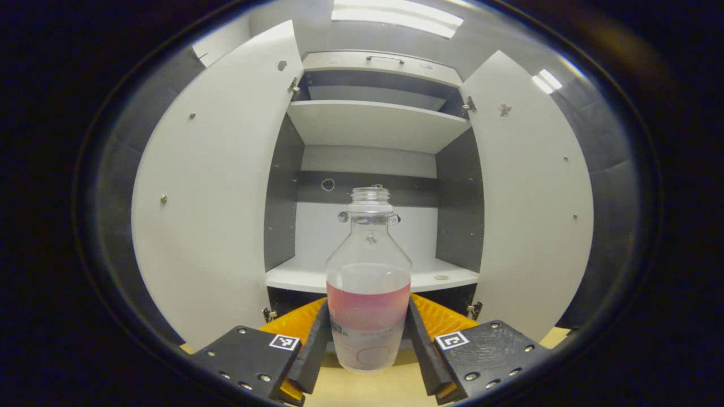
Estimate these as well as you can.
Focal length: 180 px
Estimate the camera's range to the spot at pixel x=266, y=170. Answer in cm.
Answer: Approximately 31.4 centimeters.
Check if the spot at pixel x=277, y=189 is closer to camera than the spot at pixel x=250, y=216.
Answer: no
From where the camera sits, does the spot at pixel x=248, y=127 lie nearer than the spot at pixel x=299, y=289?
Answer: yes
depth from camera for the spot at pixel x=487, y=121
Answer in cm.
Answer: About 32.1 centimeters from the camera.
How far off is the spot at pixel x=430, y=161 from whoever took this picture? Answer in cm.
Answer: It's roughly 66.3 centimeters from the lens.
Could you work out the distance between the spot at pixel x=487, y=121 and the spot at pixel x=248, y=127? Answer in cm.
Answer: I get 51.3 centimeters.
